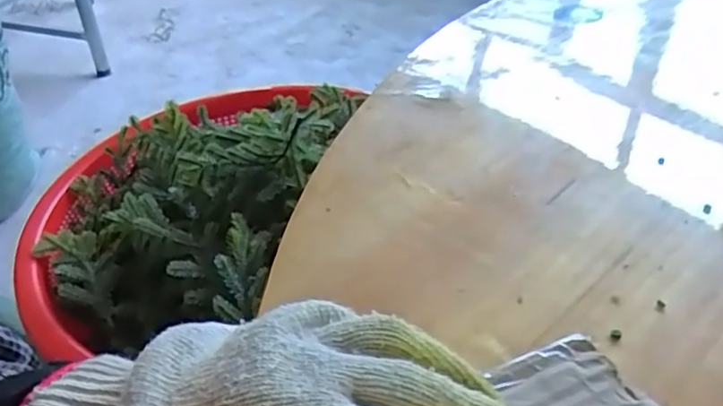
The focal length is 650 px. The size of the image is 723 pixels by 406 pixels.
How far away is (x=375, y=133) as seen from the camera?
16.38 inches

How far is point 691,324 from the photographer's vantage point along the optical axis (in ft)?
0.964

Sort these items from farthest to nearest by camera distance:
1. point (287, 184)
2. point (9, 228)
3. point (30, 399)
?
point (9, 228)
point (287, 184)
point (30, 399)

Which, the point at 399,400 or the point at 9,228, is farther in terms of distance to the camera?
the point at 9,228

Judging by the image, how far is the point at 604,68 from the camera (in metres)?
0.752

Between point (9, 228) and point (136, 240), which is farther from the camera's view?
point (9, 228)

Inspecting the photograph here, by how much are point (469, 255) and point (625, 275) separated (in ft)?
0.227

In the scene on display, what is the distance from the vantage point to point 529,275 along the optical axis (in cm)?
31.7

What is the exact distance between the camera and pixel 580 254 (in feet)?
1.077

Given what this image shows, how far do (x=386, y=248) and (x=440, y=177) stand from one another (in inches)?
2.63

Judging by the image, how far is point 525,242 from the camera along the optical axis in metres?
0.335

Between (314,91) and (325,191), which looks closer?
(325,191)

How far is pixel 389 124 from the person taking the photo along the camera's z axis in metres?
0.424

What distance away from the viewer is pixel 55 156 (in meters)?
1.703

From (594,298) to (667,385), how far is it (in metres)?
0.048

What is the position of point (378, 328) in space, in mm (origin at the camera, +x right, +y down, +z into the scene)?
(5, 45, 234)

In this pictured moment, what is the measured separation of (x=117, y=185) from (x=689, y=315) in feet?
1.756

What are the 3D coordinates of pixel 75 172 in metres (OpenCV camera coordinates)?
(-0.287, -0.031, 0.621)

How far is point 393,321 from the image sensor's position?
239mm

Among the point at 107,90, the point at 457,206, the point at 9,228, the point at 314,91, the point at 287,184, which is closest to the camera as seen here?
the point at 457,206

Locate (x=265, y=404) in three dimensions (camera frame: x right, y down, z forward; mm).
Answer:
(-29, 60, 191)

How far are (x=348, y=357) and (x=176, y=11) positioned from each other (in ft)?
7.597

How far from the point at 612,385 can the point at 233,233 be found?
280mm
